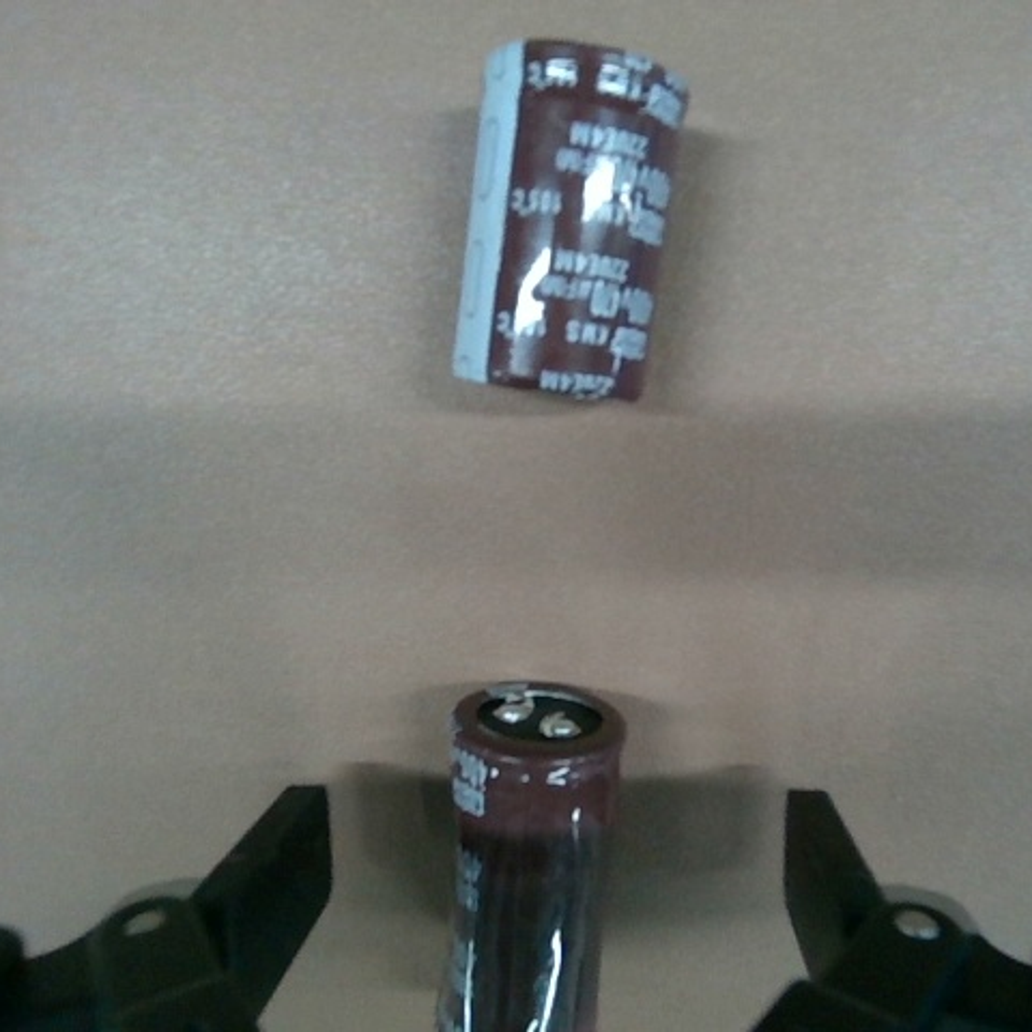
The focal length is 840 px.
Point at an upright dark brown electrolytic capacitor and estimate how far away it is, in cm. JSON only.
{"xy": [534, 841], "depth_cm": 13.1}
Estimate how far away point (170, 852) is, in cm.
16.2
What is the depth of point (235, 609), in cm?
15.3
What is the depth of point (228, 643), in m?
0.154
